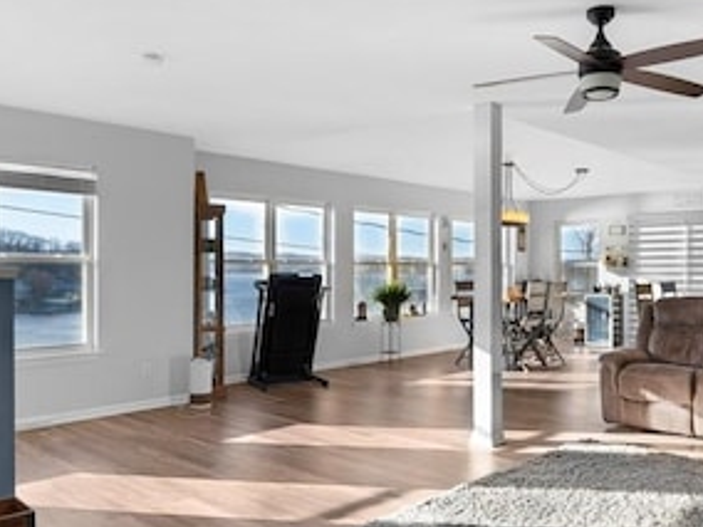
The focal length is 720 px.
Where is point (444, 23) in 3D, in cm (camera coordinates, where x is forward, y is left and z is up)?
(344, -46, 114)

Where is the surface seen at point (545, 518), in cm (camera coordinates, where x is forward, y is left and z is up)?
(330, -94, -122)

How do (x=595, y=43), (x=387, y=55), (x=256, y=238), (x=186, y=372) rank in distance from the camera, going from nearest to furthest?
1. (x=595, y=43)
2. (x=387, y=55)
3. (x=186, y=372)
4. (x=256, y=238)

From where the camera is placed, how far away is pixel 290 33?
370 centimetres

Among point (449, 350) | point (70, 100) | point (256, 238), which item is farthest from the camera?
point (449, 350)

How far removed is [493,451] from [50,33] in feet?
11.4

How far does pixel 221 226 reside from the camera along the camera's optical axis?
6.87m

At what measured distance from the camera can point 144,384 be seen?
6312 millimetres

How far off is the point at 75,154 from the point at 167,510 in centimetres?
328

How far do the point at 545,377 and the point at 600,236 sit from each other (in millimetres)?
3953

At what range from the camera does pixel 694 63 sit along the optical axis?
3906 mm

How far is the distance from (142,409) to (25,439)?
1061 millimetres

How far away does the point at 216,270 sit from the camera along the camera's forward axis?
6899 mm

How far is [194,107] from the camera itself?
18.0 feet

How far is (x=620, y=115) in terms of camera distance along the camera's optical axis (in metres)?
5.26

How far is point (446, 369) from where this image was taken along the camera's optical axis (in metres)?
8.18

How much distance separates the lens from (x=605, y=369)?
5.30 meters

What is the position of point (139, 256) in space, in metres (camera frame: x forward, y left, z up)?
(6.31, 1.72, 0.05)

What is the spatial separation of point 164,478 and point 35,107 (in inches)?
118

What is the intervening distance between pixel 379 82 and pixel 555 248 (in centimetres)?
735

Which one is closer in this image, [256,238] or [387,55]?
[387,55]

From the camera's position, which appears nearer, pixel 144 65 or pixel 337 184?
pixel 144 65

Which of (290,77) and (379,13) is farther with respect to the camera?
(290,77)
